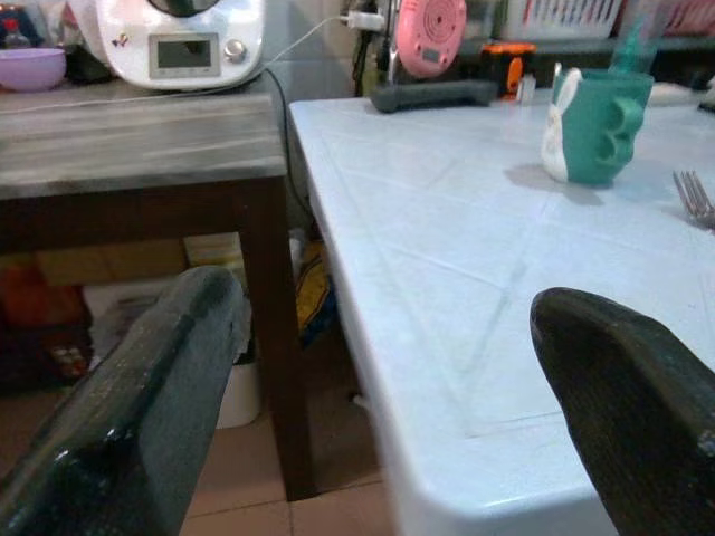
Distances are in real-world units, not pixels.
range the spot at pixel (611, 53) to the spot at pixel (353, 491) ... 97.8 centimeters
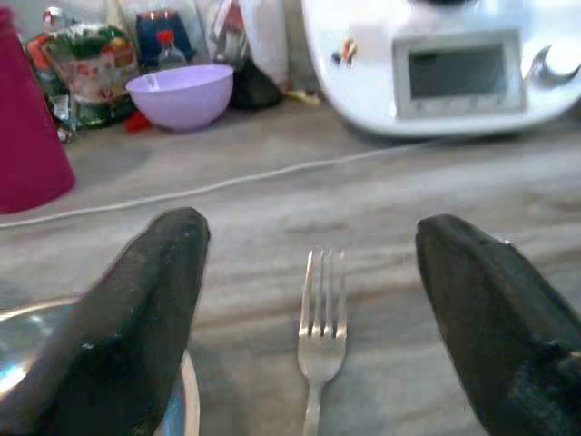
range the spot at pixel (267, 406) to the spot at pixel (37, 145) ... 31.6 centimeters
